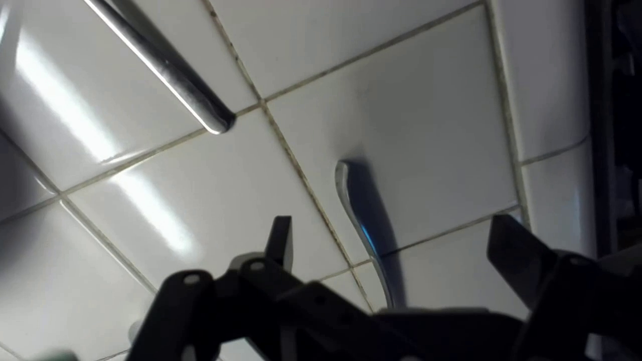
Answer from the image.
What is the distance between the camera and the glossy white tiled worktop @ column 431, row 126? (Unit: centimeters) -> about 17.6 centimeters
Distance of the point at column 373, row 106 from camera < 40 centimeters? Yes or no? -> yes
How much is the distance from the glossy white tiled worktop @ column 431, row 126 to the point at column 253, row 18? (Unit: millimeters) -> about 93 millimeters
